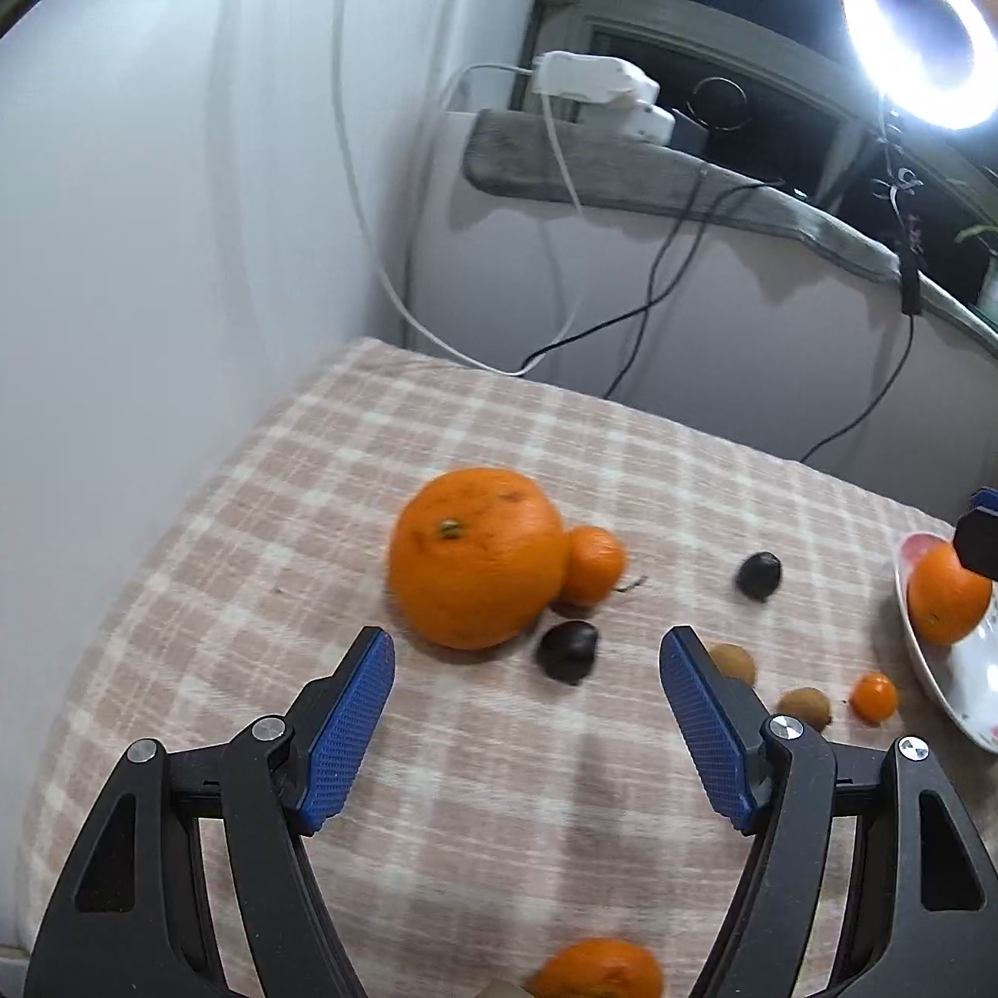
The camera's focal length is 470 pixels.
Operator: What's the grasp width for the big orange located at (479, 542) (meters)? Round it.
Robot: About 0.07 meters
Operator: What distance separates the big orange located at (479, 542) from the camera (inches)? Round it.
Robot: About 6 inches
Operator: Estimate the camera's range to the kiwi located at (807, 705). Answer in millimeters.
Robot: About 167 millimeters
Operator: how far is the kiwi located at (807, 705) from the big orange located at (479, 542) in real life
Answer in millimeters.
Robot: About 157 millimeters
